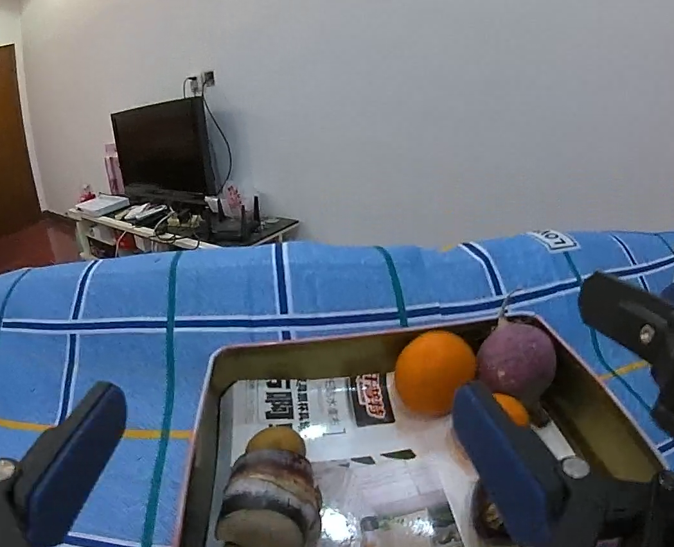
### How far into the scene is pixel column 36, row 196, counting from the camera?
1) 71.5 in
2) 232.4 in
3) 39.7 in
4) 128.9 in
4) 128.9 in

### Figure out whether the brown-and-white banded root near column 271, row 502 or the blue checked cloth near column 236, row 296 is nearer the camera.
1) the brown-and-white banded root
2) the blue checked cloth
1) the brown-and-white banded root

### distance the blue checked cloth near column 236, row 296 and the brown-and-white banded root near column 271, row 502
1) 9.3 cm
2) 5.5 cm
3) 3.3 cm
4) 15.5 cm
4) 15.5 cm

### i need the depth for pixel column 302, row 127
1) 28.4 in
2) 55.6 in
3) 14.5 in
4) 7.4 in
2) 55.6 in

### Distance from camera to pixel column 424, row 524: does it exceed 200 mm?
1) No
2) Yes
1) No

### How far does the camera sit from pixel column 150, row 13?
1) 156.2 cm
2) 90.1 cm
1) 156.2 cm

